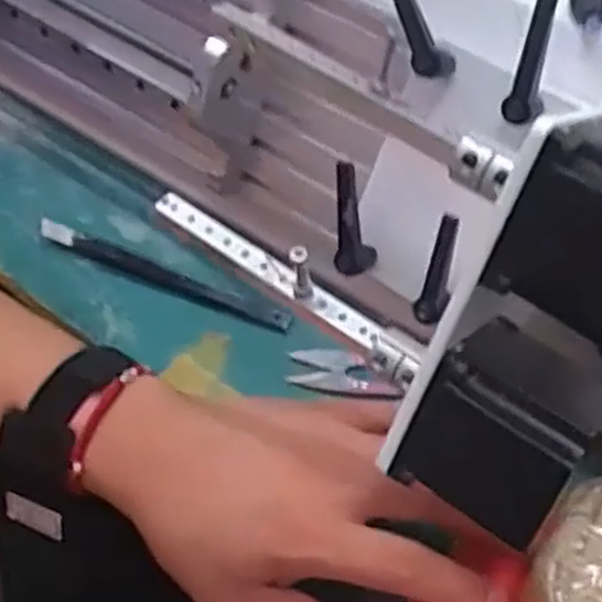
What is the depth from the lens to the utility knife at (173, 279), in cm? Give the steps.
Opposite edges: (39, 229), (291, 325)
True span across the view ≈ 15.1 cm
Span in pixels = √((291 − 39)² + (325 − 229)²) = 270 px
Focal length ≈ 880 px
Depth = focal length × true span ÷ span in pixels = 880 × 15.1 ÷ 270 = 49.2 cm
